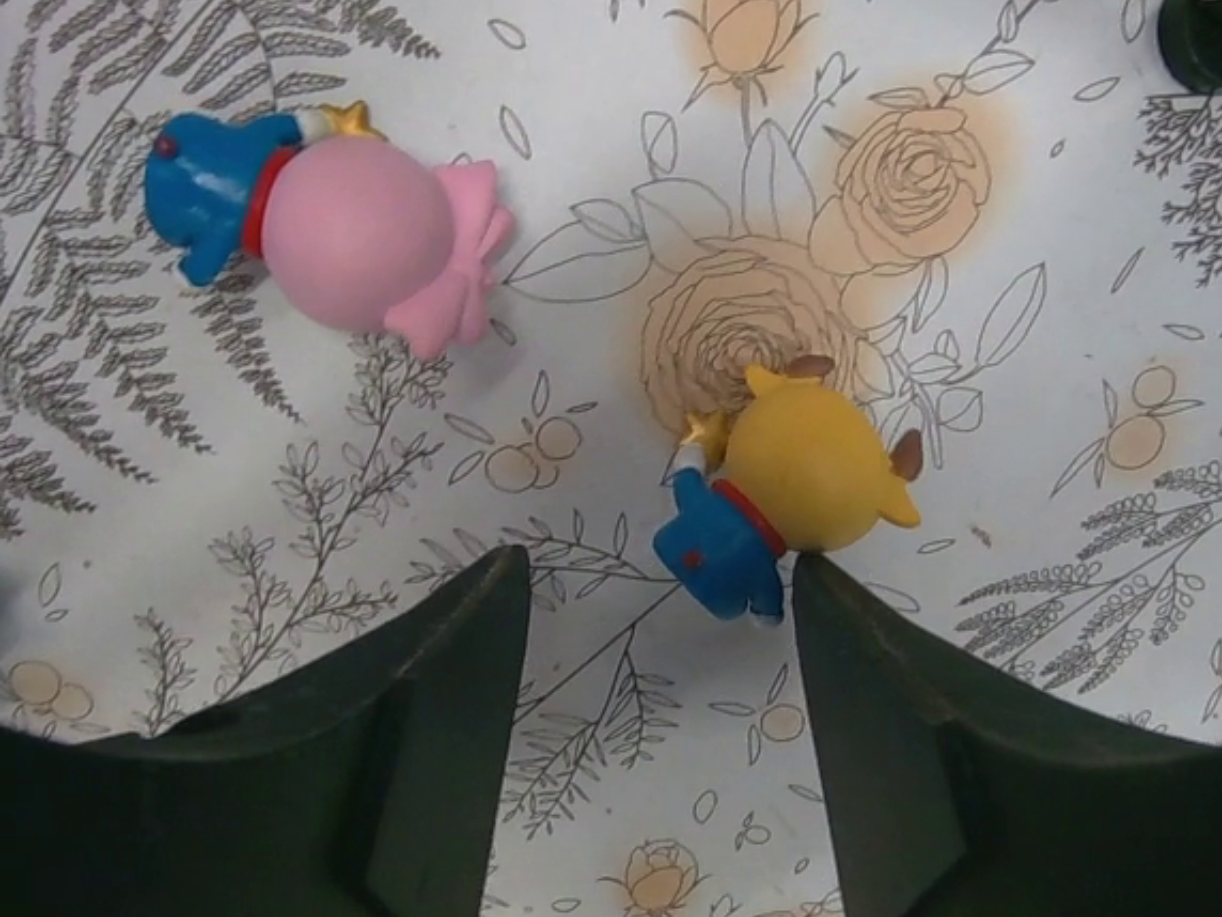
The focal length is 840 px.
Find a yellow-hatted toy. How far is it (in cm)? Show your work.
Pixel: (808, 479)
Endpoints: (676, 575), (866, 419)
Size in the image = √((866 − 676)² + (575 − 419)²) = 246 px
Real size ≈ 4.0 cm
Distance from the camera = focal length × real size ÷ size in the image = 840 × 4.0 ÷ 246 = 13.7 cm
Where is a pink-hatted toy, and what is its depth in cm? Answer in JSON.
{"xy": [372, 240], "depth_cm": 12.0}
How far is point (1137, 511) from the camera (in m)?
0.164
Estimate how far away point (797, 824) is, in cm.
18.2
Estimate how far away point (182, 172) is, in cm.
11.9
